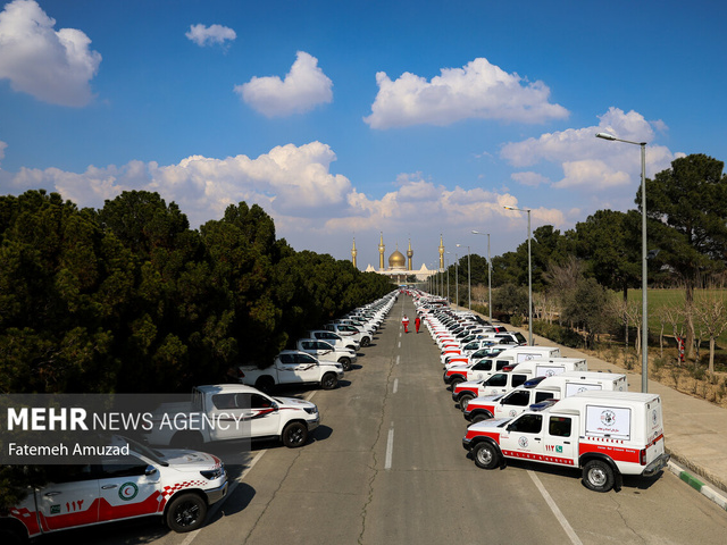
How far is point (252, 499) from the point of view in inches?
374

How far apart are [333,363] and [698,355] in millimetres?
18673

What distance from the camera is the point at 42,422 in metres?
6.51

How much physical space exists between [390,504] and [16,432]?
5776 mm

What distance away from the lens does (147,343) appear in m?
11.5

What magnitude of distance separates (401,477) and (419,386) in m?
10.5

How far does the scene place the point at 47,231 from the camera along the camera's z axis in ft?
33.8

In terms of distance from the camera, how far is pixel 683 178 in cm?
2837

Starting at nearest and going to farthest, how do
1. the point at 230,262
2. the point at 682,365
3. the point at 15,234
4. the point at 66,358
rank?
the point at 66,358 → the point at 15,234 → the point at 230,262 → the point at 682,365

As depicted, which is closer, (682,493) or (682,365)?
(682,493)

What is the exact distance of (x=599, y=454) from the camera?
9537 millimetres

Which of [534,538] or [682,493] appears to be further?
[682,493]

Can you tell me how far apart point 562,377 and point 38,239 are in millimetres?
11996

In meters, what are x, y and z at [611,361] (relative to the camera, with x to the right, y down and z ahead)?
(12.69, 4.56, 26.15)

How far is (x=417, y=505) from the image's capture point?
893 cm

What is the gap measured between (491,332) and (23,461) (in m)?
26.3

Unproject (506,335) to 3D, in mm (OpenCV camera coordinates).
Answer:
(7316, 3239, 26341)

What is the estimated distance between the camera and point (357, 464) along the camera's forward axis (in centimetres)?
1129

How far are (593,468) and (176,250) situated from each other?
12.1 meters

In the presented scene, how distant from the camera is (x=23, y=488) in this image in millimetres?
6963

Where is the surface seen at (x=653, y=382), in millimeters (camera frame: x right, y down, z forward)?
(11661, 4408, 20518)

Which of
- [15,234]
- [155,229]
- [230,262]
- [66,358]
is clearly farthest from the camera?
[230,262]

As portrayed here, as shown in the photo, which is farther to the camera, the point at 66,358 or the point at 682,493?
the point at 682,493
